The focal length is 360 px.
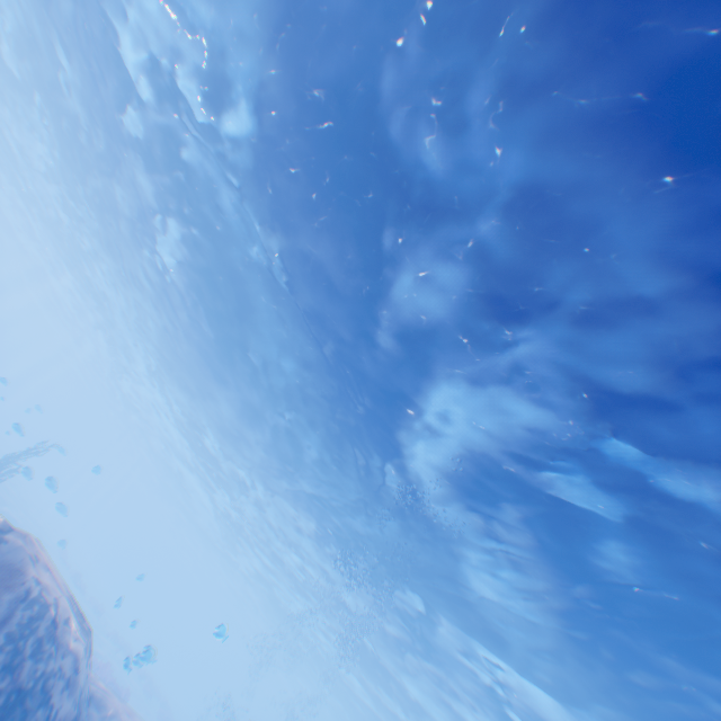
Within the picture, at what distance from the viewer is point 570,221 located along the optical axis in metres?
7.29

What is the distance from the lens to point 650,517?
8789 millimetres

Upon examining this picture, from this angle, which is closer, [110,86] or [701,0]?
[701,0]

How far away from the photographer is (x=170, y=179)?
16750 millimetres

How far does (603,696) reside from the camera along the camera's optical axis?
41.2ft

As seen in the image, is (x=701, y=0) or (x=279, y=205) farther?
(x=279, y=205)

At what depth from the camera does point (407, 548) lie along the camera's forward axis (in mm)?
16938

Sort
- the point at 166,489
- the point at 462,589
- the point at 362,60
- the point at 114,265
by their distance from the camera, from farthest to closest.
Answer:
the point at 166,489 → the point at 114,265 → the point at 462,589 → the point at 362,60

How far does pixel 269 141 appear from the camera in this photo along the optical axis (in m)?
11.7

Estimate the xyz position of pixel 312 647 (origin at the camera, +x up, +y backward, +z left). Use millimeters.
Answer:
(-30669, -38562, 5122)

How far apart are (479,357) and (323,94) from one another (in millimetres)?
8291

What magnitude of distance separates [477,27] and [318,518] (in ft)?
75.6

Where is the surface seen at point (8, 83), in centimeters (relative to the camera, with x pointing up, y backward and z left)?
(1971, -2569, 2509)

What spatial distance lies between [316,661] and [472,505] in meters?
41.0

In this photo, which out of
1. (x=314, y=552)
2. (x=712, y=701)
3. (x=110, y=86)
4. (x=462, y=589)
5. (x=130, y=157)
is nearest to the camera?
(x=712, y=701)

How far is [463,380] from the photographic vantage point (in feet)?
35.1

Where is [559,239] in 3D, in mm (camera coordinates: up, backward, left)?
(2538, -7555, -4167)

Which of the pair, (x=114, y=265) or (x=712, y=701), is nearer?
(x=712, y=701)

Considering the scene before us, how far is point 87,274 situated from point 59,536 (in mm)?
29946

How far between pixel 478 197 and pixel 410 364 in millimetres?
5363

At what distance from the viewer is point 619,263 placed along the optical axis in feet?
23.2

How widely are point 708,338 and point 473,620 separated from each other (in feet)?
49.3

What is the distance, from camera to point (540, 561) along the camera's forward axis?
11.8 meters
